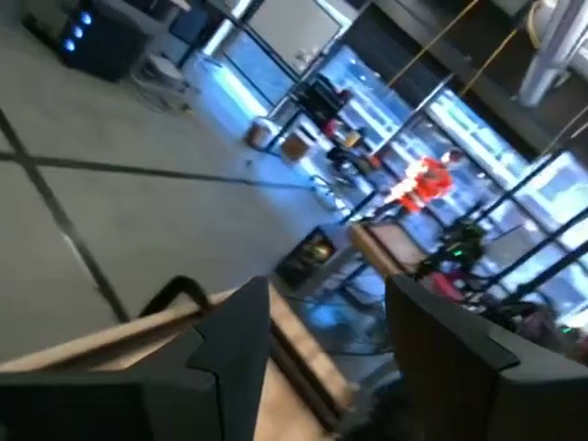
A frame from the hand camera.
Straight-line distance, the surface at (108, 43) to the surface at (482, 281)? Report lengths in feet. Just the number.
10.7

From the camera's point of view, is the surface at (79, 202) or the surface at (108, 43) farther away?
surface at (108, 43)

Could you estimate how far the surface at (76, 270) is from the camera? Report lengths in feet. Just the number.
5.6

